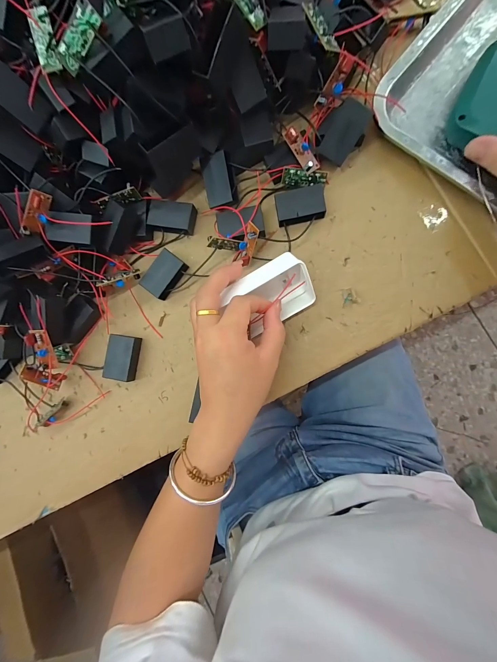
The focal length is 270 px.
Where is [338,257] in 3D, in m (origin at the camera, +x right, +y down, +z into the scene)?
(0.092, -0.075, 0.273)

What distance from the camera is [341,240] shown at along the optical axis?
27.3 cm

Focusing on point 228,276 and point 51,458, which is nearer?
point 228,276

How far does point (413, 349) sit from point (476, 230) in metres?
0.856

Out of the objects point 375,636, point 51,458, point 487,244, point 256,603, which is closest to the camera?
point 375,636

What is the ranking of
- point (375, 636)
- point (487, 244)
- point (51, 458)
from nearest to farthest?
point (375, 636)
point (487, 244)
point (51, 458)

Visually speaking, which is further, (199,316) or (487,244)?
(487,244)

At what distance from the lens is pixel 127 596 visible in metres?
0.235

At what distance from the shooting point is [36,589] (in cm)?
89.7

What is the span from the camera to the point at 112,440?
11.67 inches

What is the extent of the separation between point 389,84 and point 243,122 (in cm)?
14.5

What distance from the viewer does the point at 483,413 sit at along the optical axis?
3.180 ft

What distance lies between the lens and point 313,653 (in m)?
0.158

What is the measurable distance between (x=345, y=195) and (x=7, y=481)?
496mm

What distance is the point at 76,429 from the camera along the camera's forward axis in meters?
0.301

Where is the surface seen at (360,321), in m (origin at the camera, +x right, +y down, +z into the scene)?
(0.113, -0.010, 0.268)

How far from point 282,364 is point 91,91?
29.2 centimetres

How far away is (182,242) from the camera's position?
0.296 metres

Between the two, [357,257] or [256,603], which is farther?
[357,257]

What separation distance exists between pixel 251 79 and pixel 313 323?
227mm

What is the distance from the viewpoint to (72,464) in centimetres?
30.2

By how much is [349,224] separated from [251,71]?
0.161 m

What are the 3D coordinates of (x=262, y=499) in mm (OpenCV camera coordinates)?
(19, 227, 358)
